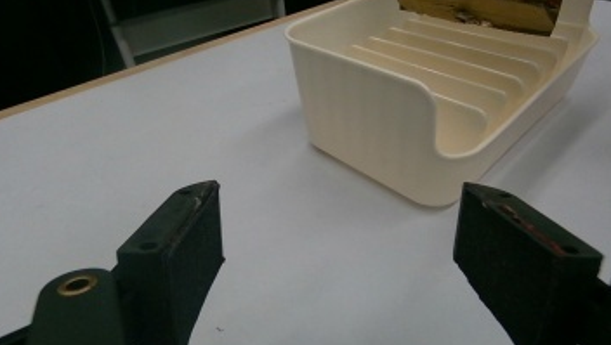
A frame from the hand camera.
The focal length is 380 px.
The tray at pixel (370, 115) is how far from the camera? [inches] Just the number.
9.0
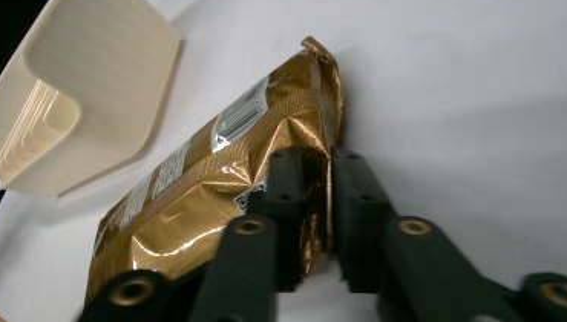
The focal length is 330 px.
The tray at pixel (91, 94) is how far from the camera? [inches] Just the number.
8.3
